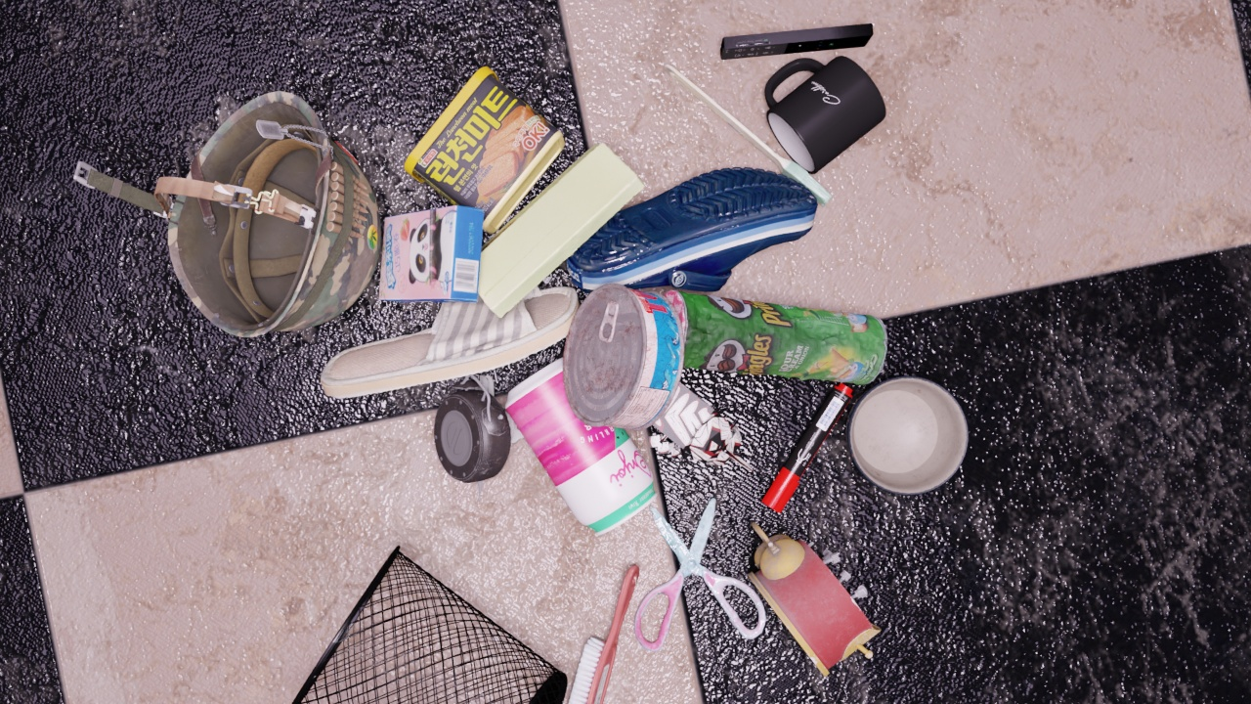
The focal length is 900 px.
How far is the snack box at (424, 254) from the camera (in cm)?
87.5
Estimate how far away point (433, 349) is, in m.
0.86
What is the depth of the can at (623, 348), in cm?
81.4
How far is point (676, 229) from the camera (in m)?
0.84
